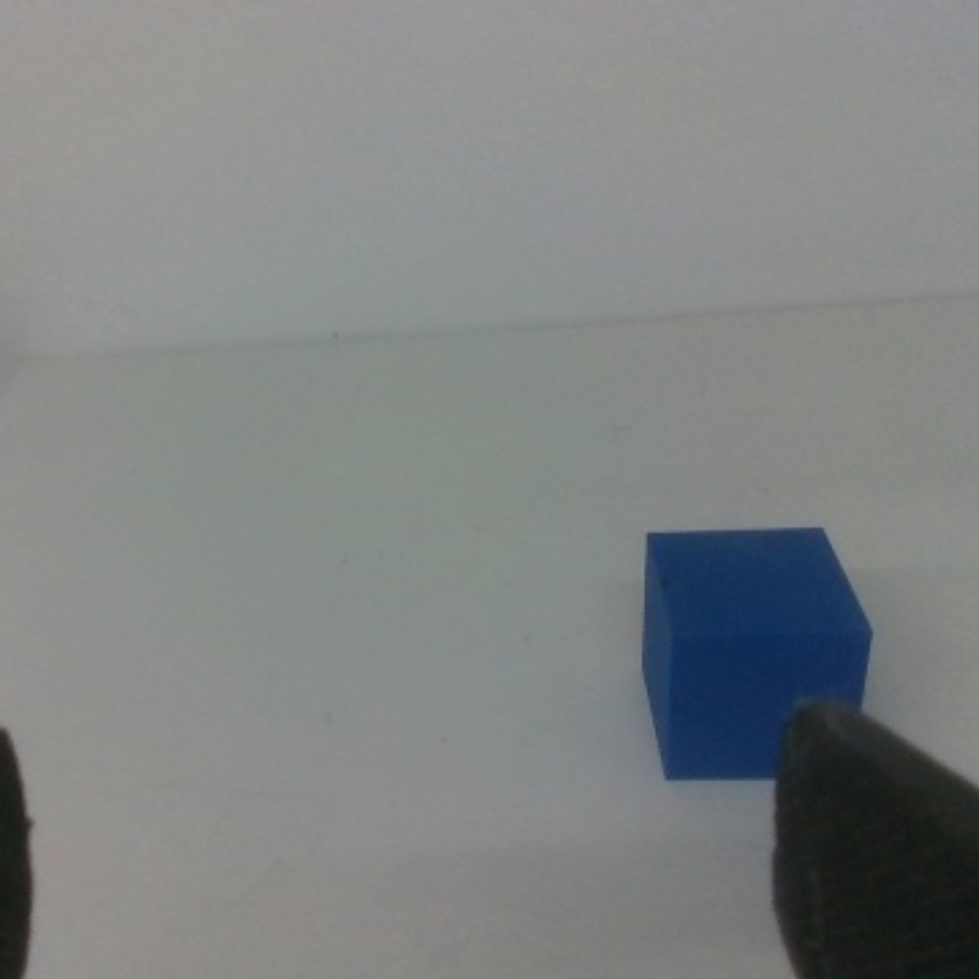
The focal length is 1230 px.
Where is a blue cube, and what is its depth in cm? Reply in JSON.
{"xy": [757, 624], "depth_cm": 31.1}
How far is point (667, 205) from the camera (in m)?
0.598
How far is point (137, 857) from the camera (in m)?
0.334
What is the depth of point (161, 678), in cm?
40.1
